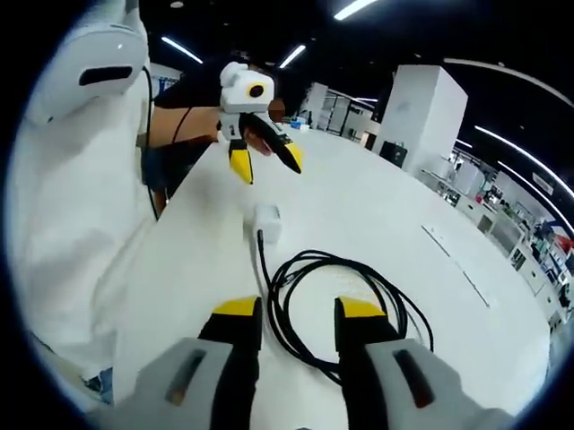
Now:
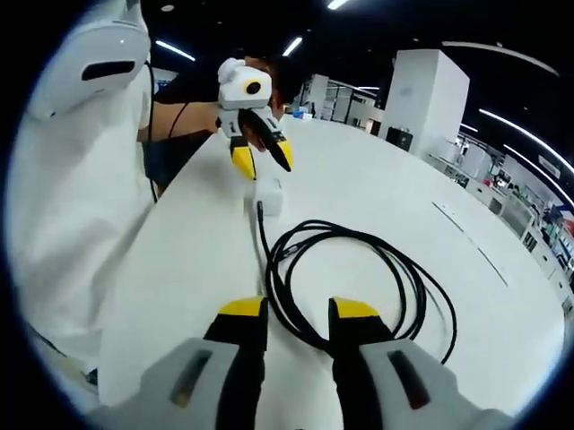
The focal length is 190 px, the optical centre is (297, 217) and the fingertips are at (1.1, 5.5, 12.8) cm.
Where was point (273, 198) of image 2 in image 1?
[273, 227]
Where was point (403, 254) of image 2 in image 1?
[389, 283]
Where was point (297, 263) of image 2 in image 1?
[294, 290]
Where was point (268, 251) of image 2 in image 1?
[269, 281]
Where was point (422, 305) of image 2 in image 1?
[403, 329]
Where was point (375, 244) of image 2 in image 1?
[365, 272]
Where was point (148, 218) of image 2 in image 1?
[149, 235]
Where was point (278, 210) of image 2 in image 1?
[276, 238]
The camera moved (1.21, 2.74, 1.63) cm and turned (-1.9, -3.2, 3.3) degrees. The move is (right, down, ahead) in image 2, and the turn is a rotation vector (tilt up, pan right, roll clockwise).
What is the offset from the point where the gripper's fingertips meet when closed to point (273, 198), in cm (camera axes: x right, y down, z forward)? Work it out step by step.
In image 1: (273, 227)
Lens distortion: small
Without the rotation = (273, 227) rotated by (1.9, 3.2, -3.3) degrees = (284, 222)
Disparity in y = 222 - 198 = 24 px
Pixels from centre = 222 - 217 = 5 px
Depth = (focal length * move down - pixels from centre * move ahead) / disparity = (190 * 2.74 - 5 * 1.63) / 24 = (520.6 - 8.15) / 24 = 512.45 / 24 = 21.4 cm
Right of the camera = (x - centre x) * depth / focal length = (273 - 297) * 21.4 / 190 = -2.7 cm
Down from the camera = (y - centre y) * depth / focal length = (198 - 217) * 21.4 / 190 = -2.1 cm
Offset = (right, down, depth) - fingertips = (-2.7, -2.1, 21.4) - (1.1, 5.5, 12.8) = (-3.8, -7.6, 8.6) cm
If I closed now, would that point be between the fingertips? no
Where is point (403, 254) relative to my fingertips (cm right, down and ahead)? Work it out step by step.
In image 1: (389, 283)
Lens distortion: too large to triangulate
Depth by eye ~ 20.1 cm
Right of the camera ~ 12.8 cm
Down from the camera ~ 4.5 cm
Offset = (right, down, depth) - fingertips = (12.8, 4.5, 20.1) - (1.1, 5.5, 12.8) = (11.7, -1.0, 7.3) cm
If I closed now, would that point be between the fingertips? no
